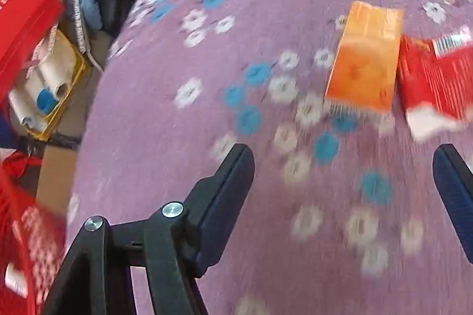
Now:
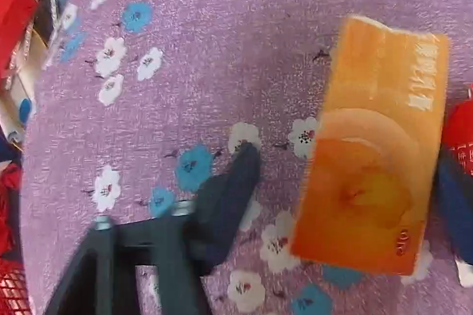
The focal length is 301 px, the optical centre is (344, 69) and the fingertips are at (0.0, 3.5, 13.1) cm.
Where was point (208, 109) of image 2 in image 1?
[267, 45]
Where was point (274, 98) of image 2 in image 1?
[306, 40]
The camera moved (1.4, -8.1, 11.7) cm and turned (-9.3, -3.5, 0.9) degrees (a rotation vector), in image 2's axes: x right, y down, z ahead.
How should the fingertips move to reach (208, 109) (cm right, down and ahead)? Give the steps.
Same point in image 1: (267, 45)
Lens distortion: large, but it has little effect on this depth
Without the rotation = (267, 45) rotated by (9.3, 3.5, -0.9) degrees = (284, -3)
Parallax in y = -3 − 109 = -112 px
Pixels from centre = -3 − 69 = -72 px
Depth = (focal length × move down − pixels from centre × move ahead) / parallax = (301 × (-8.1) − (-72) × 11.7) / (-112) = (-2438.1 − (-842.4)) / (-112) = -1595.7 / (-112) = 14.2 cm
Right of the camera ≈ -7.0 cm
Down from the camera ≈ 2.1 cm
Offset = (right, down, depth) − fingertips = (-7.0, 2.1, 14.2) − (0.0, 3.5, 13.1) = (-7.0, -1.4, 1.1) cm
If I closed now, would that point be between the fingertips? no
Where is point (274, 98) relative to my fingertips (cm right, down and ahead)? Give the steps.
Same point in image 1: (306, 40)
Lens distortion: small
Without the rotation = (306, 40) rotated by (9.3, 3.5, -0.9) degrees = (323, -10)
Parallax in y = -10 − 98 = -108 px
Pixels from centre = -10 − 69 = -79 px
Depth = (focal length × move down − pixels from centre × move ahead) / parallax = (301 × (-8.1) − (-79) × 11.7) / (-108) = (-2438.1 − (-924.3)) / (-108) = -1513.8 / (-108) = 14.0 cm
Right of the camera = (x − centre x) × depth / focal length = (274 − 344) × 14.0 / 301 = -3.3 cm
Down from the camera = (y − centre y) × depth / focal length = (98 − 69) × 14.0 / 301 = 1.3 cm
Offset = (right, down, depth) − fingertips = (-3.3, 1.3, 14.0) − (0.0, 3.5, 13.1) = (-3.3, -2.2, 0.9) cm
If I closed now, would that point be between the fingertips? no
